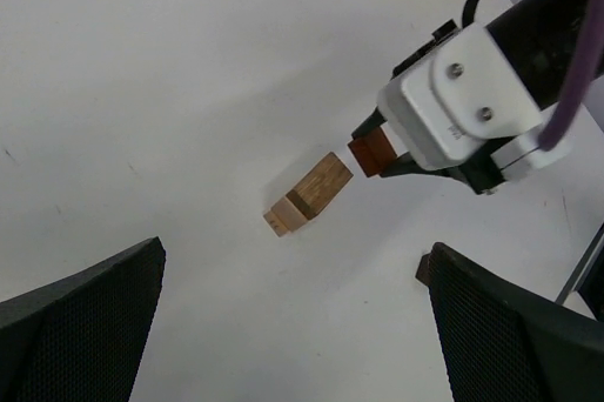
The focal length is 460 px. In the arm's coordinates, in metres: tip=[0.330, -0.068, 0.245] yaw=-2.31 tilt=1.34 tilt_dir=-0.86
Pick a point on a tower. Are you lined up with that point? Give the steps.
Tower: at (308, 192)
Where the gripper would land if lowered straight down: (158, 335)
Offset right in the picture ≈ 0.095 m
Offset up in the picture ≈ 0.116 m
Picture right, in the arm's axes = (cos(yaw), sin(yaw)) = (cos(-2.31), sin(-2.31)) = (-0.674, -0.739)
Picture up, in the arm's axes = (-sin(yaw), cos(yaw)) = (0.739, -0.674)
Move = offset right × picture right + offset up × picture up = 0.095 × (-0.674, -0.739) + 0.116 × (0.739, -0.674) = (0.022, -0.148) m
Target = tip + move = (0.330, -0.068) + (0.022, -0.148) = (0.352, -0.216) m
Length of the move = √(0.022² + (-0.148)²) = 0.150 m
Lined up (within 0.02 m)? 0.150 ≥ 0.02, so no
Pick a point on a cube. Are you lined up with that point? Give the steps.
Cube: at (371, 152)
Where the gripper would land if lowered straight down: (158, 335)
Offset right in the picture ≈ 0.108 m
Offset up in the picture ≈ 0.120 m
Picture right, in the arm's axes = (cos(yaw), sin(yaw)) = (cos(-2.31), sin(-2.31)) = (-0.674, -0.739)
Picture up, in the arm's axes = (-sin(yaw), cos(yaw)) = (0.739, -0.674)
Move = offset right × picture right + offset up × picture up = 0.108 × (-0.674, -0.739) + 0.120 × (0.739, -0.674) = (0.016, -0.161) m
Target = tip + move = (0.330, -0.068) + (0.016, -0.161) = (0.346, -0.229) m
Length of the move = √(0.016² + (-0.161)²) = 0.162 m
Lined up (within 0.02 m)? 0.162 ≥ 0.02, so no
